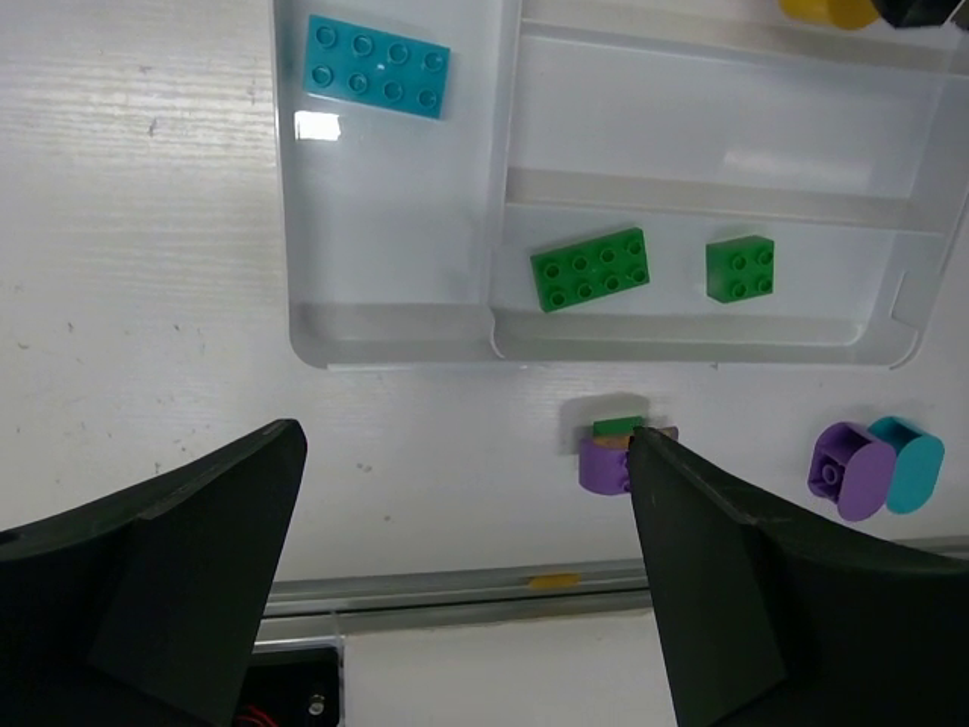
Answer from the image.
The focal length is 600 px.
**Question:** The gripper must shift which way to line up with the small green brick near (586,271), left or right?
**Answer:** The answer is right.

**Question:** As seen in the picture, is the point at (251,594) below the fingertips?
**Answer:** Yes.

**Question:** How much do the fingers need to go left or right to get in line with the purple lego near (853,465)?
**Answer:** 25 centimetres right, approximately.

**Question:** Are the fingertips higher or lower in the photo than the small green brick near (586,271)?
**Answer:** The fingertips are lower in the photo.

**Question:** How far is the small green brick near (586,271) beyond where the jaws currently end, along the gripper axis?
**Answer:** About 17 centimetres.

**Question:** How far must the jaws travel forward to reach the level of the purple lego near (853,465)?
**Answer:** I'd say 12 centimetres.

